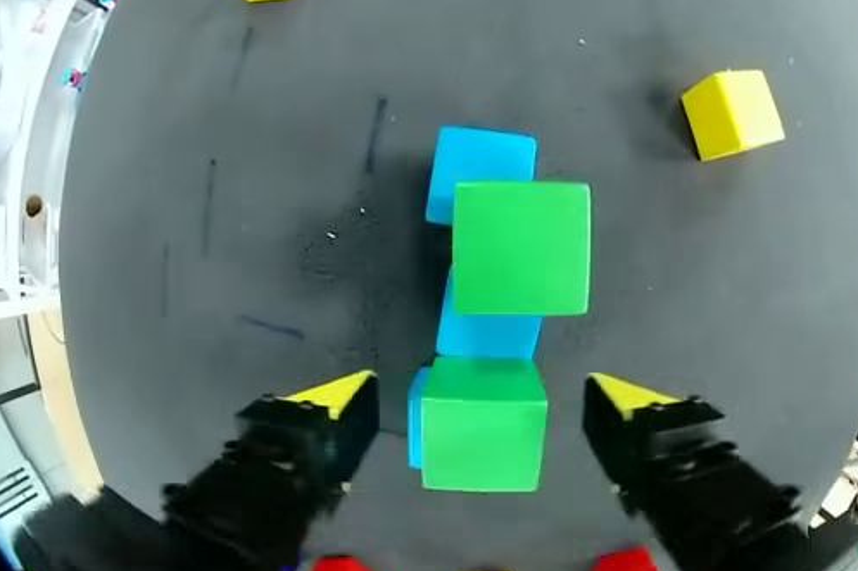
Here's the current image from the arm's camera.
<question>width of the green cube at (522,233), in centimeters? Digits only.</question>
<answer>2.9</answer>
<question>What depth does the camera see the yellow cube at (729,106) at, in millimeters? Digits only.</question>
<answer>104</answer>
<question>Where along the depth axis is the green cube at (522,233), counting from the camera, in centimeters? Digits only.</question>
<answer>7.7</answer>
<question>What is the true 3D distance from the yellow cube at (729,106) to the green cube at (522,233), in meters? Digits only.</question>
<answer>0.100</answer>
